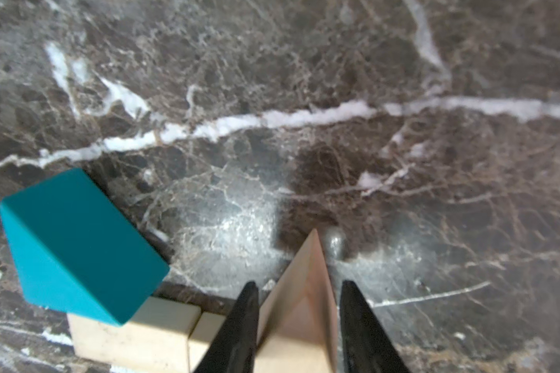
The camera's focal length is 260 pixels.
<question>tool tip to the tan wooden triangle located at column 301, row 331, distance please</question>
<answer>1.4 cm</answer>
